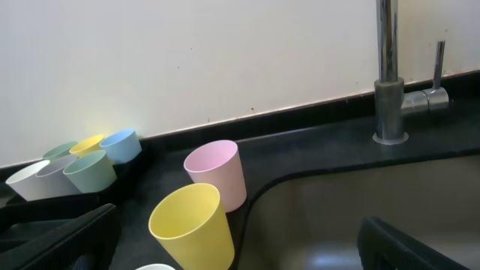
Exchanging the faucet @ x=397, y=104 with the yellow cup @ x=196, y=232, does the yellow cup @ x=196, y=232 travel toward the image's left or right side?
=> right
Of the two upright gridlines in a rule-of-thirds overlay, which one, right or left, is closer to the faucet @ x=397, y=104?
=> right
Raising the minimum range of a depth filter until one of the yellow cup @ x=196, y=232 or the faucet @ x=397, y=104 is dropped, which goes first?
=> the yellow cup
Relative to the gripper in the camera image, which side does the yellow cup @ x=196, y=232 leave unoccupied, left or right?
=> right
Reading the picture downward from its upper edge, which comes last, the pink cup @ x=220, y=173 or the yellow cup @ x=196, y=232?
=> the yellow cup
